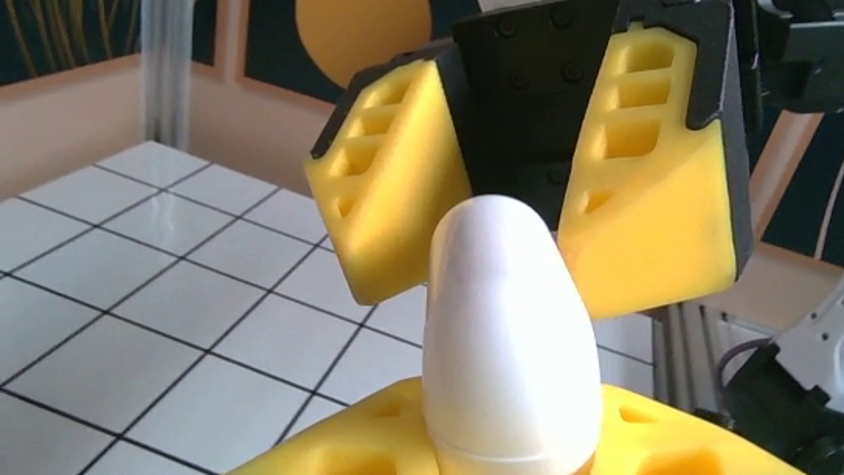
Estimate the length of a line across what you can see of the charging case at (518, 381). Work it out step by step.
Physical span ≈ 2.1 cm
Opposite edges: (422, 381), (599, 381)
Span in pixels = 599 − 422 = 177 px
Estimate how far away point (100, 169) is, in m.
0.723
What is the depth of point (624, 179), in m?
0.105
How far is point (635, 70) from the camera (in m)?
0.131
